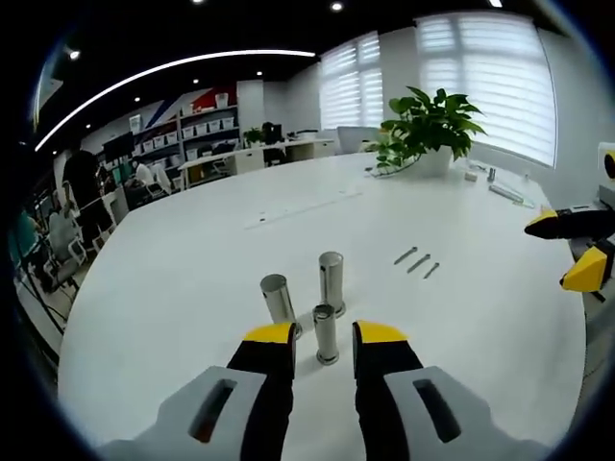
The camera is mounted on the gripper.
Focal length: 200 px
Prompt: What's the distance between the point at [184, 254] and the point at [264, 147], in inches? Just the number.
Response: 111.8

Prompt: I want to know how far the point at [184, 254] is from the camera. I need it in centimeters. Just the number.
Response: 29.0

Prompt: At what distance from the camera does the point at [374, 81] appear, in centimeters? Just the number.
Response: 250.1

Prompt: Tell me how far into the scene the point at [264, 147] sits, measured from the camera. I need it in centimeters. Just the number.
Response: 273.9

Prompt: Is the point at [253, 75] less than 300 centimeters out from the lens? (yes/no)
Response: no

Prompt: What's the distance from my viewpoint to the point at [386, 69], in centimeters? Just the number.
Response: 215.6

